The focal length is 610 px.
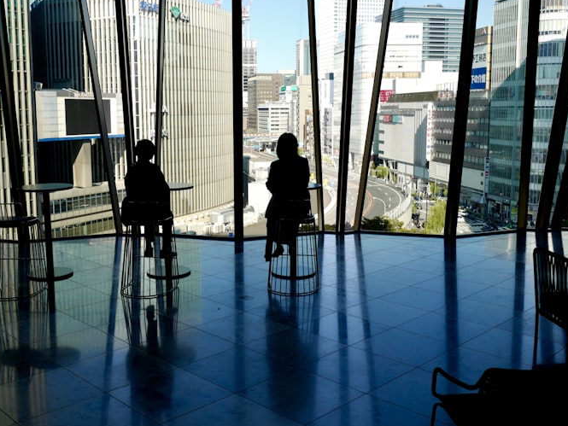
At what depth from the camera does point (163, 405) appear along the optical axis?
3.85 meters

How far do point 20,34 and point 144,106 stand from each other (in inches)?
79.7

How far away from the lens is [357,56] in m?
8.55

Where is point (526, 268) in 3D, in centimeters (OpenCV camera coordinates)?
(290, 66, 743)

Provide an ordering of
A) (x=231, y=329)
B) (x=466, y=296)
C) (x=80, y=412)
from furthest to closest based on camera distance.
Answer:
(x=466, y=296), (x=231, y=329), (x=80, y=412)

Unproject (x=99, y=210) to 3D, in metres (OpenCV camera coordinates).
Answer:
(-2.91, -0.04, 9.43)

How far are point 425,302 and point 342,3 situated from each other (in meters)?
4.49

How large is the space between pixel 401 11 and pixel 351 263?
3.57 metres

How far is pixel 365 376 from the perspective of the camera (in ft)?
14.2

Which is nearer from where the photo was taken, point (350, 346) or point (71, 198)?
point (350, 346)

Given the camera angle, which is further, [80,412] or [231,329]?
[231,329]

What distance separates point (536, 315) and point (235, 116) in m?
5.07

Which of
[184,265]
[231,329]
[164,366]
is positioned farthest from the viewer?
[184,265]

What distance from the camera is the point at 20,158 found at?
8.77 metres

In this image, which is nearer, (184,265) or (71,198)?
(184,265)

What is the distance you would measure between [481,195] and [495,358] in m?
4.99

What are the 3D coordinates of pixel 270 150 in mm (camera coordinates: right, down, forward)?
(-185, -839, 8108)

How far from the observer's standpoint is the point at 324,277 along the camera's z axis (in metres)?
7.01

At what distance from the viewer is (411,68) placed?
8768 mm

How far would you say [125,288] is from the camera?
21.2 feet

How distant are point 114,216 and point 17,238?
1544mm

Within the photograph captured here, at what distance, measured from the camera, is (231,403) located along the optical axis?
3.88m

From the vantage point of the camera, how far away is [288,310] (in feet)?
19.1
